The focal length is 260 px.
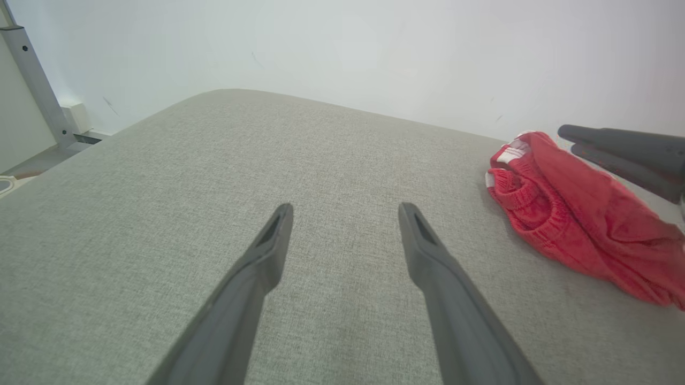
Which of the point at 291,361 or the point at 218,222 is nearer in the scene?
the point at 291,361

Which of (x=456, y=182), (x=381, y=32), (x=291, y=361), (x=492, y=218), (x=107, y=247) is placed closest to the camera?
(x=291, y=361)

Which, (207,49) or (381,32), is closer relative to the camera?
(381,32)

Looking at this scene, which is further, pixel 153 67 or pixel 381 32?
pixel 153 67

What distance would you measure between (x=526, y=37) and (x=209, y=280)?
2.267 ft

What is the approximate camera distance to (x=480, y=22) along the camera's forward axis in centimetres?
50.2

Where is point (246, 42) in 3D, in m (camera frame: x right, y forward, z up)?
(-0.222, 0.576, 0.365)

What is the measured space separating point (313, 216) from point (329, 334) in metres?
0.096

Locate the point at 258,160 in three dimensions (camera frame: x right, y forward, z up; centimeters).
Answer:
(-9.1, 27.4, 4.5)

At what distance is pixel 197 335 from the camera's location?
56 mm

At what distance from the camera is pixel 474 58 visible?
21.26 inches

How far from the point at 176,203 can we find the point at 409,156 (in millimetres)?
252

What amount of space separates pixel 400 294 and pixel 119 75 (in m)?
0.891

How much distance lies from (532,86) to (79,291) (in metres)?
0.780

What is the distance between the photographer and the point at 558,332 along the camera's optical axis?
17.8 cm

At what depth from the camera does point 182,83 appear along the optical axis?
648 mm

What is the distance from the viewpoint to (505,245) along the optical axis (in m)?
0.227

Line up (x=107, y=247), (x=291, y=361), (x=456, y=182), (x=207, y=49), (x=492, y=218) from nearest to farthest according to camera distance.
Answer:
(x=291, y=361), (x=107, y=247), (x=492, y=218), (x=456, y=182), (x=207, y=49)

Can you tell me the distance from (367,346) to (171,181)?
22.2 cm

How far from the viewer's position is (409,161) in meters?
0.309

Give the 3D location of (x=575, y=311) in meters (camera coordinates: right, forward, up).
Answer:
(0.179, 0.190, -0.085)

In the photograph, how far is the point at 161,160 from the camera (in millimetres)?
262

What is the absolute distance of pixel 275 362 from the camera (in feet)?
0.487
